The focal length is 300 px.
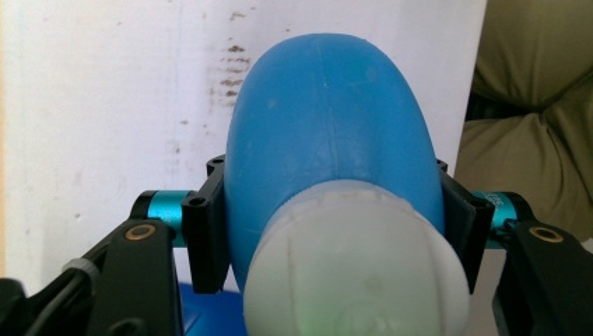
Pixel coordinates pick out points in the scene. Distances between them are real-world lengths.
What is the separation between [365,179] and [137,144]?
32.1 centimetres

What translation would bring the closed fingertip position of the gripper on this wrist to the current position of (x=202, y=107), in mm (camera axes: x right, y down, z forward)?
(-110, -72, 209)

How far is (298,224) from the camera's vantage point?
6.2 cm

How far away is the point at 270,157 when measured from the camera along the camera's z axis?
8.4 cm

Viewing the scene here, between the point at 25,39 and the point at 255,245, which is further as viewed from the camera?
the point at 25,39

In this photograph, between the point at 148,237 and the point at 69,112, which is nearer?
the point at 148,237

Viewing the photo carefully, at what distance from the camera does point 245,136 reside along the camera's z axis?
0.293ft

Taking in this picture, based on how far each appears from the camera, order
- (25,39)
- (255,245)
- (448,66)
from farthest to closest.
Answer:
(25,39) > (448,66) > (255,245)

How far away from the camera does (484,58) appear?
42.5 centimetres

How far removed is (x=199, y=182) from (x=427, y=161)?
0.933 feet

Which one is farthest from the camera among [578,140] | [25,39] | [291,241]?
[578,140]

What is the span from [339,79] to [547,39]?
46.3 centimetres

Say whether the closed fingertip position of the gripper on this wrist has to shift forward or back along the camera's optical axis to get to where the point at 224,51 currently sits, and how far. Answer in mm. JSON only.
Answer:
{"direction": "forward", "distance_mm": 200}

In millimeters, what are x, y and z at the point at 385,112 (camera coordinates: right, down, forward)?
(25, -16, 87)

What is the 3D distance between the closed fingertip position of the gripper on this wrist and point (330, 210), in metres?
0.050

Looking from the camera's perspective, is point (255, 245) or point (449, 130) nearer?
point (255, 245)

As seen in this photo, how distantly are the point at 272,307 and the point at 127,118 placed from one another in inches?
13.27

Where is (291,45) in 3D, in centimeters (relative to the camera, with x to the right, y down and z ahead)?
(-0.2, -4.3, 10.6)

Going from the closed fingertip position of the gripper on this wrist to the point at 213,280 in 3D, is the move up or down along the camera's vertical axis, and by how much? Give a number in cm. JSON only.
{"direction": "down", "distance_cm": 2.5}

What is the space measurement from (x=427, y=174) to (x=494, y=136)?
435 mm

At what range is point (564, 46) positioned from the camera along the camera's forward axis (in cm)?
39.4

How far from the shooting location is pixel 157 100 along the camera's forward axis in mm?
326

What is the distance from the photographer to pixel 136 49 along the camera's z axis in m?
0.320

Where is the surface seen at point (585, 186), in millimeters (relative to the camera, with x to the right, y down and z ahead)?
(375, 25, 392)

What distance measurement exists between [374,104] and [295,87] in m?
0.023

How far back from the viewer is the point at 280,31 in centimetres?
30.6

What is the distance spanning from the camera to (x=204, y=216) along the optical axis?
0.081 m
